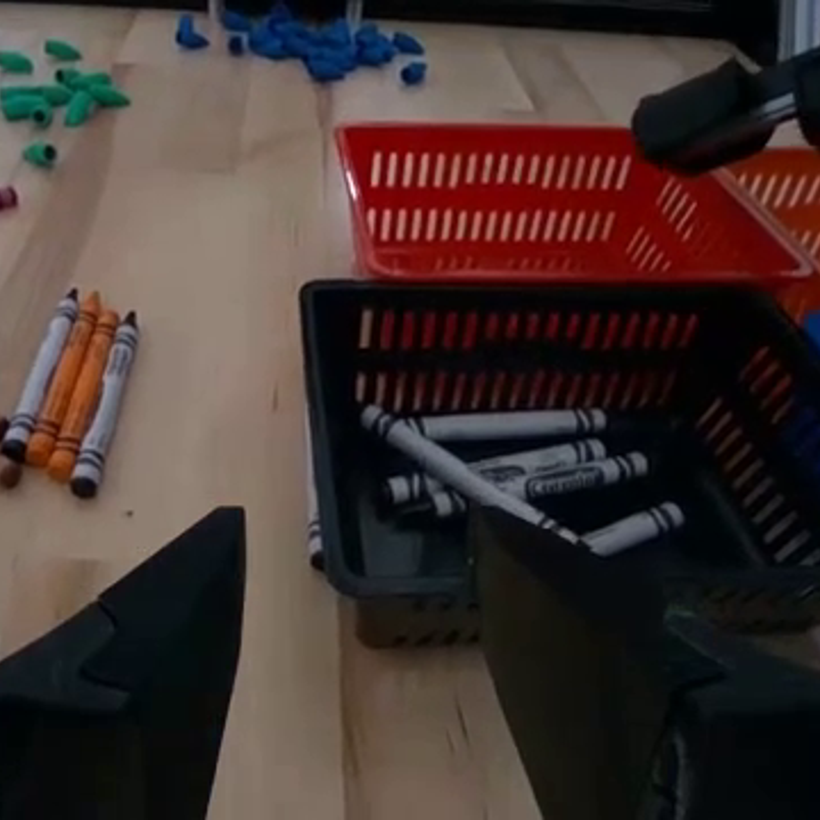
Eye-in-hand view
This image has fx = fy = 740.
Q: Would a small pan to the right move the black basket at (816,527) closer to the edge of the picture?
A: no
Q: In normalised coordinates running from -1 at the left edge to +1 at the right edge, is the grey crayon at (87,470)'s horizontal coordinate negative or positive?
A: negative
